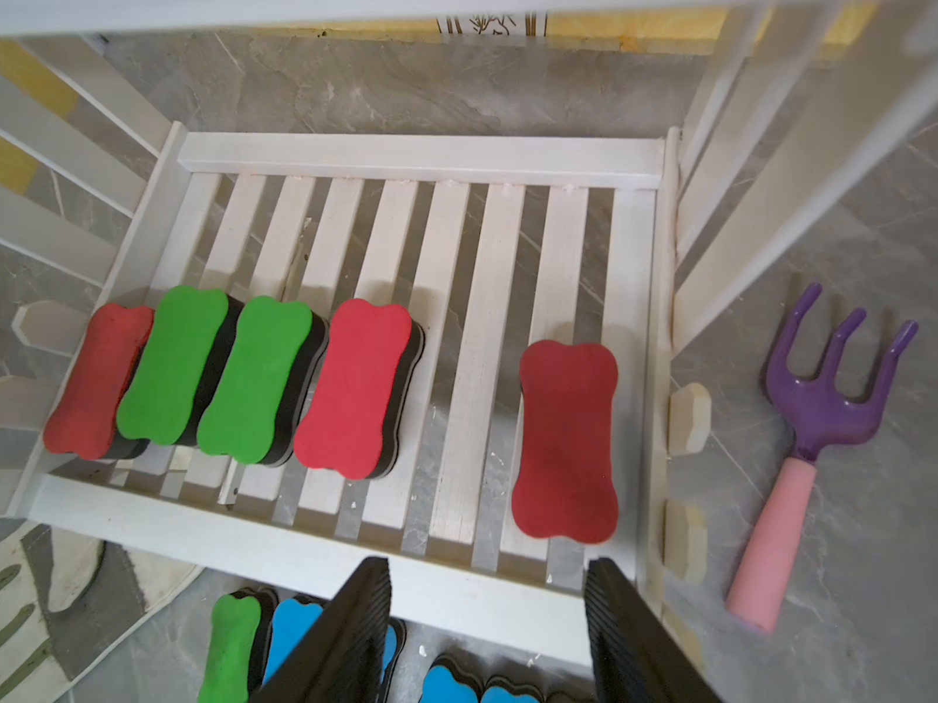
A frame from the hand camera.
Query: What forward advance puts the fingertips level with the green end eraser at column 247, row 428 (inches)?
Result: 3.0 in in the pointing direction.
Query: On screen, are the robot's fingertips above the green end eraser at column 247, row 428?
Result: No.
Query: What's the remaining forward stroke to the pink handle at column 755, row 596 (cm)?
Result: The pink handle at column 755, row 596: 9.0 cm.
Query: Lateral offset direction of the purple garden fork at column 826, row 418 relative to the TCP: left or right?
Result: My answer: right.
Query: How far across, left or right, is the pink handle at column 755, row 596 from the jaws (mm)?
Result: 164 mm to the right.
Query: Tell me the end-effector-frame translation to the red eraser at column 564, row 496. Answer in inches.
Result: In the gripper frame, the offset from the fingertips to the red eraser at column 564, row 496 is 1.2 in to the right, 0.8 in down and 1.8 in forward.
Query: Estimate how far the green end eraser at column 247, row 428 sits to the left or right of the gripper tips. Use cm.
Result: It's 10.3 cm to the left.
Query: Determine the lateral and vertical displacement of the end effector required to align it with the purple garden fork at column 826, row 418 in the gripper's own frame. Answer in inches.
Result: Move 9.1 in to the right and 2.7 in down.
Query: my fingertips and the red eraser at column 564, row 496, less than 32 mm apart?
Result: No
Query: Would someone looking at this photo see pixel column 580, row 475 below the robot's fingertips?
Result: No.
